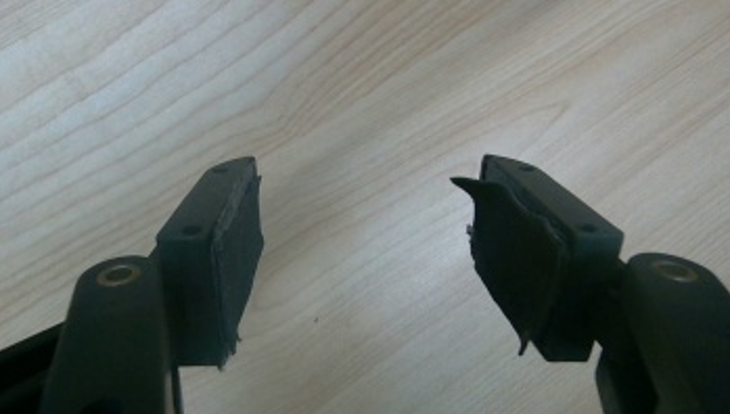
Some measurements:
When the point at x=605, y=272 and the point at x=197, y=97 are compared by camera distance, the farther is the point at x=197, y=97.
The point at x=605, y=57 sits 0.20m from the camera.
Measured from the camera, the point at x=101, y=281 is 0.07m away.
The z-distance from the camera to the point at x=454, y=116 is 0.19m.
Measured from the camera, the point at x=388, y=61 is 0.18m away.
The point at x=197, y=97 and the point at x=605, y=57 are 0.17m apart.
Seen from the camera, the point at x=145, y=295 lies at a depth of 0.07m.
